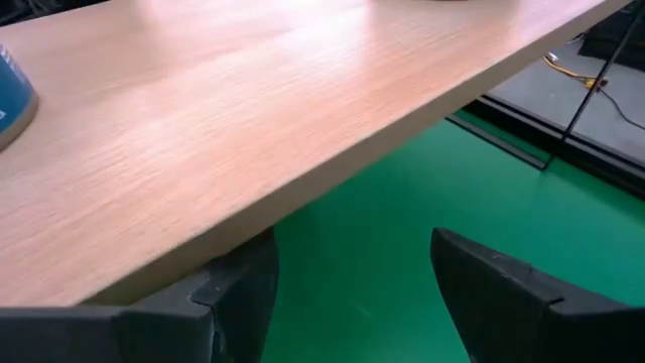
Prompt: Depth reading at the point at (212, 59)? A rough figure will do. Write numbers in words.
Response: Fourteen centimetres

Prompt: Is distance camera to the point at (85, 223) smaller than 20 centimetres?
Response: Yes

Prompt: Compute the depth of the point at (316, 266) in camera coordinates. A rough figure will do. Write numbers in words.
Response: Twenty-three centimetres

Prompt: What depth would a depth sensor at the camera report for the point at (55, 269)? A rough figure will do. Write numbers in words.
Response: Seven centimetres

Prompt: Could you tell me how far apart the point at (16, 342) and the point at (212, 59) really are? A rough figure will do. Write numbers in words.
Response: Thirteen centimetres

